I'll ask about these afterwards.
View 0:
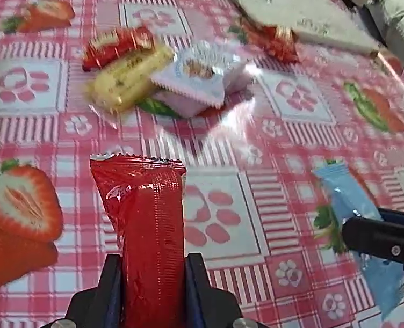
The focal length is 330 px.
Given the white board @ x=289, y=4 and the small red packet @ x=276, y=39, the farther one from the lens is the white board.
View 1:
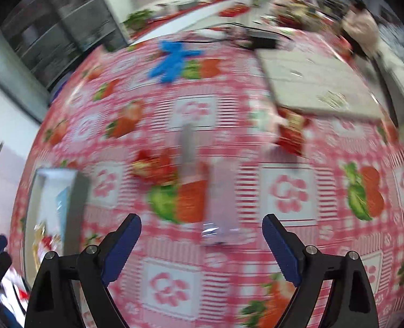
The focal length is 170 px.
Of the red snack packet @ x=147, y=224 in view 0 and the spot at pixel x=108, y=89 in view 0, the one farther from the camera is the spot at pixel x=108, y=89 in view 0.
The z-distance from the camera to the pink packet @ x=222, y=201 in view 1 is sixteen centimetres.
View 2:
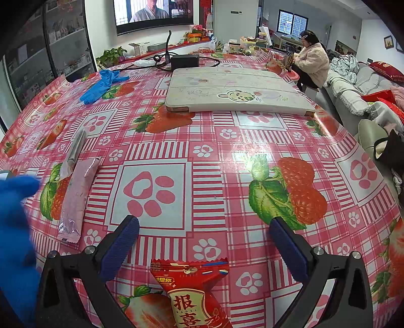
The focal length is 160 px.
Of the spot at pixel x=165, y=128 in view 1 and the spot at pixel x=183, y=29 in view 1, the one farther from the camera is the spot at pixel x=183, y=29 in view 1.
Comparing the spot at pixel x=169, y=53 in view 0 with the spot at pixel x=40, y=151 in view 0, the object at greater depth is the spot at pixel x=169, y=53 in view 0.
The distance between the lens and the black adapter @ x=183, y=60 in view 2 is twenty-eight centimetres.
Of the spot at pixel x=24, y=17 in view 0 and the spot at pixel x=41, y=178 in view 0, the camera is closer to the spot at pixel x=41, y=178 in view 0.
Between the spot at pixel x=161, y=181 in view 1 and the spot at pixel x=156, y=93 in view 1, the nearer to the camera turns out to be the spot at pixel x=161, y=181 in view 1.
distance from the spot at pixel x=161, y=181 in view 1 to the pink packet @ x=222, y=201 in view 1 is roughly seven centimetres
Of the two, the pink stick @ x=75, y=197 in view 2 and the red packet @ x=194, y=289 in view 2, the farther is the pink stick.
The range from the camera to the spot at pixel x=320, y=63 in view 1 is twenty-three centimetres.
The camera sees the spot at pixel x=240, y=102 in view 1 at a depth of twenty-two centimetres.
